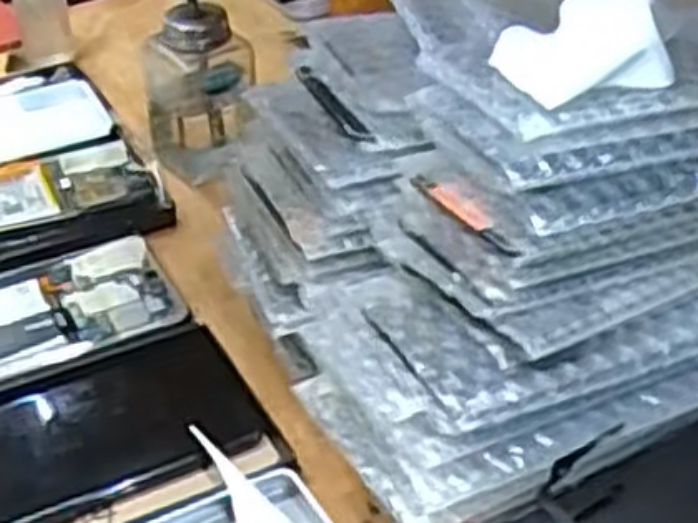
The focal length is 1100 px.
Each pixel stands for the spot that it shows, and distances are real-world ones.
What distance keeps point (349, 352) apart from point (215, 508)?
0.306 ft

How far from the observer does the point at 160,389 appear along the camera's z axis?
495mm

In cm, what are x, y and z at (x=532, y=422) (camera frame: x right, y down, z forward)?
(6.2, 5.5, 38.9)

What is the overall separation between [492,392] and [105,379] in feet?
0.650

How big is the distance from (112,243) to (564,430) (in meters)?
0.268

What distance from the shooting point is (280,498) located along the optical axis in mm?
464

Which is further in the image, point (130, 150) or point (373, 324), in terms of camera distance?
point (130, 150)

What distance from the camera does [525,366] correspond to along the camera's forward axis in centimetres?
38.7

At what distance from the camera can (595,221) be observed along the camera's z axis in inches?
15.13

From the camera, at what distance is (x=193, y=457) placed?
0.472m

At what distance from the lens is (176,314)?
20.94 inches

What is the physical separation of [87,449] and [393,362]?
0.152 m

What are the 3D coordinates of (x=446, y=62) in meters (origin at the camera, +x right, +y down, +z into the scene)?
(0.038, -0.079, 0.436)

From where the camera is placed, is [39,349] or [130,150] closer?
[39,349]

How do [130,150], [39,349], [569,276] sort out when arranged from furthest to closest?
[130,150] > [39,349] > [569,276]

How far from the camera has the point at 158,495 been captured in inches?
18.03

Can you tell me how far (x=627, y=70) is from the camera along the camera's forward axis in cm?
38.2

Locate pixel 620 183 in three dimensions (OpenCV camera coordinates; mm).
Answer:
(92, -27, 387)

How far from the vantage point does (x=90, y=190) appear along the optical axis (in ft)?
1.976

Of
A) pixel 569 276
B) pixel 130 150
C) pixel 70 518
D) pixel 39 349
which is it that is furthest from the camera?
pixel 130 150

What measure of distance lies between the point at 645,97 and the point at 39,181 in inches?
13.78

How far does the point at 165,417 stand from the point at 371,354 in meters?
0.119

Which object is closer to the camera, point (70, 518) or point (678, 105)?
point (678, 105)
